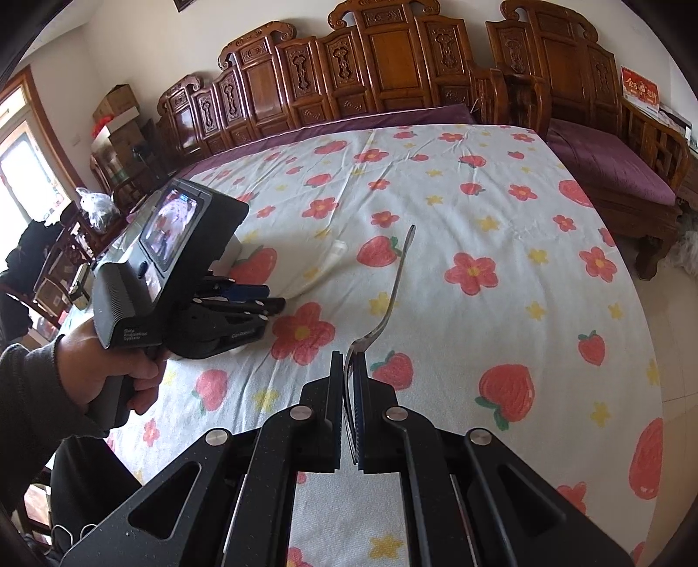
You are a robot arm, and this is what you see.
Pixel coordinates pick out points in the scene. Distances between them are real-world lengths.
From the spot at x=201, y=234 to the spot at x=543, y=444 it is 27.2 cm.
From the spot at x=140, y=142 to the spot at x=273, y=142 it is 123.4 cm.
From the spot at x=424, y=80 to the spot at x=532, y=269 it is 112.8 cm.
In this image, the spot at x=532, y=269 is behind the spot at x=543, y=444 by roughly 9.4 cm.
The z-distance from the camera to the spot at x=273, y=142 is 111.7 cm.
